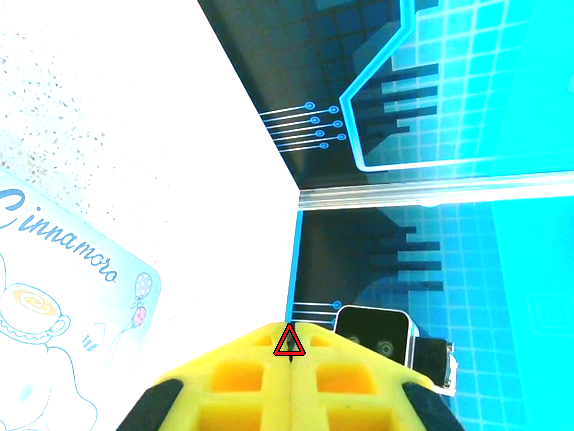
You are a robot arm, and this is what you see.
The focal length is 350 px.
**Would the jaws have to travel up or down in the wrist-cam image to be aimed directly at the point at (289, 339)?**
Up.

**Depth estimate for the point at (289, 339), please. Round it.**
8 centimetres.

